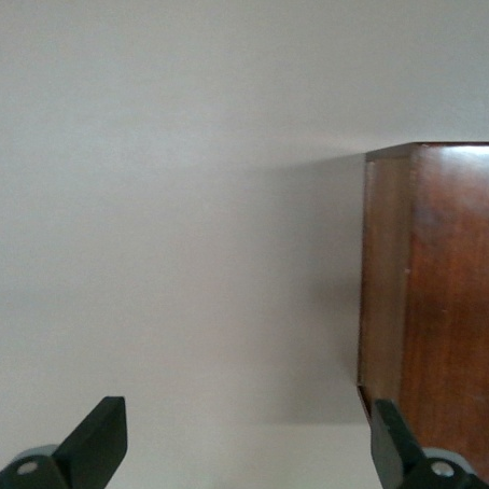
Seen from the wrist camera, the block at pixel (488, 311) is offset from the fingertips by 0.208 m right.
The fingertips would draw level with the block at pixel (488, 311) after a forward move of 0.222 m.
